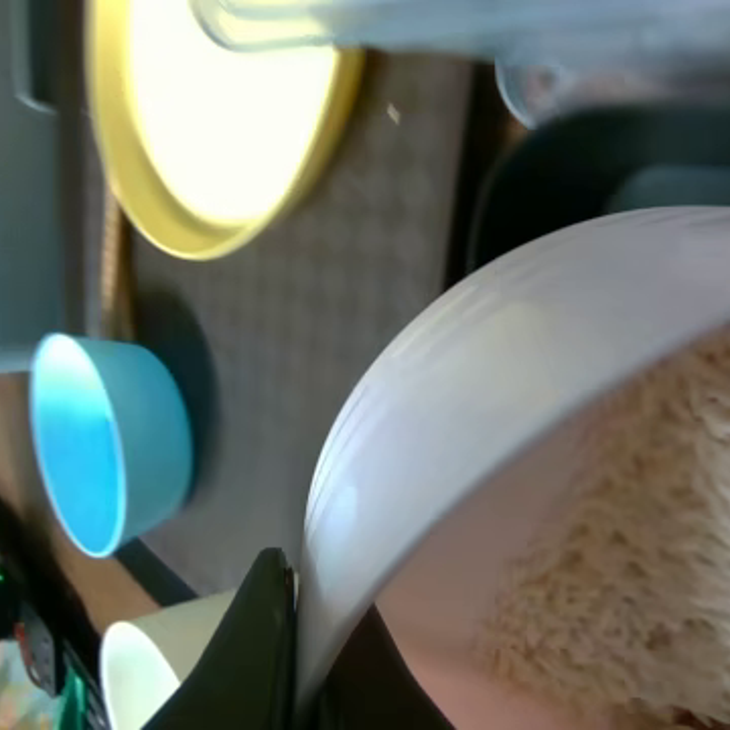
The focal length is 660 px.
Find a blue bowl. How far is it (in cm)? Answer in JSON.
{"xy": [130, 436], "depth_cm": 32.1}
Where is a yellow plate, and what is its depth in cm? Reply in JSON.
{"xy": [199, 209], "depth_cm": 30.8}
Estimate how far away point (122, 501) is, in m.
0.315
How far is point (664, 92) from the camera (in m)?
0.143
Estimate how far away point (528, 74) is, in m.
0.172
